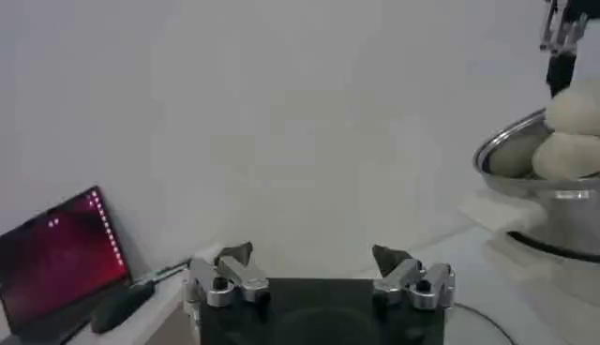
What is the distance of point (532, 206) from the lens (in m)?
0.270

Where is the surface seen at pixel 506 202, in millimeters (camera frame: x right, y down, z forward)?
(200, 29, 294)

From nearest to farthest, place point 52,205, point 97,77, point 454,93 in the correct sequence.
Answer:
1. point 454,93
2. point 97,77
3. point 52,205

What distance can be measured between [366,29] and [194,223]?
57.2 centimetres

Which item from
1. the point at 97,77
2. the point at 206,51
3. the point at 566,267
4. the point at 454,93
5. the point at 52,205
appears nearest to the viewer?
the point at 566,267

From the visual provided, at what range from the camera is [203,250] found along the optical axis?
698 millimetres

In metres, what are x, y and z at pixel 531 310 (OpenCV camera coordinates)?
(0.310, 0.183, 0.408)

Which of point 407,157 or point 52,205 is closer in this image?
point 407,157

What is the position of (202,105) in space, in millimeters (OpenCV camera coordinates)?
(-210, -149, 683)

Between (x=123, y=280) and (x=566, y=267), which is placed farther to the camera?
(x=123, y=280)

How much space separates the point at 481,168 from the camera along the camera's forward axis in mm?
359

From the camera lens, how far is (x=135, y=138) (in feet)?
2.371

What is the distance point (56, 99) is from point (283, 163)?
1.871 ft

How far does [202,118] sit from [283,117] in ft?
0.608

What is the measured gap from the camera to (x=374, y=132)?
64.1 cm

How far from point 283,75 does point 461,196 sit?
0.449m

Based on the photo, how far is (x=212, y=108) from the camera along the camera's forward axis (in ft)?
2.238

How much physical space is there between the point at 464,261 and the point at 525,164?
230 mm

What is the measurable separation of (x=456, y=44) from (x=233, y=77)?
1.462ft

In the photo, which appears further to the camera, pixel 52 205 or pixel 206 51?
pixel 52 205

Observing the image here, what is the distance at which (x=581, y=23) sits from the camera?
0.278 m

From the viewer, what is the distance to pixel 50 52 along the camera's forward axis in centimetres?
71.6

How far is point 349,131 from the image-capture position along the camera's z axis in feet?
2.128
